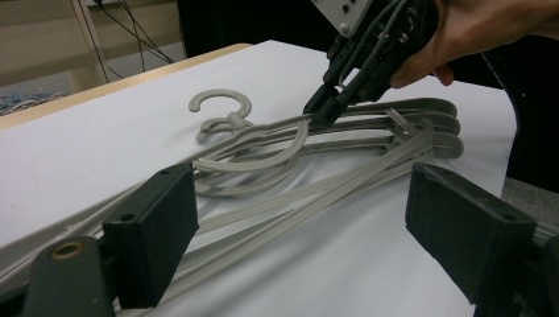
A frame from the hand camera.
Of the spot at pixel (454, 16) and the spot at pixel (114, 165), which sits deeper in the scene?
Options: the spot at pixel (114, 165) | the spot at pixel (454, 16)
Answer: the spot at pixel (114, 165)
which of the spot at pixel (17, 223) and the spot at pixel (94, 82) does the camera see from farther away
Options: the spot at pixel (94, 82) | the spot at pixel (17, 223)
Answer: the spot at pixel (94, 82)
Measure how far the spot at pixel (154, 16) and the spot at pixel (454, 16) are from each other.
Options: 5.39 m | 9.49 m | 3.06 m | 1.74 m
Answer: 1.74 m
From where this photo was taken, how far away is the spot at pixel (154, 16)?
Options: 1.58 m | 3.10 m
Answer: 1.58 m
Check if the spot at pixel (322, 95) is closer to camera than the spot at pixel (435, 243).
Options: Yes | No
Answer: No
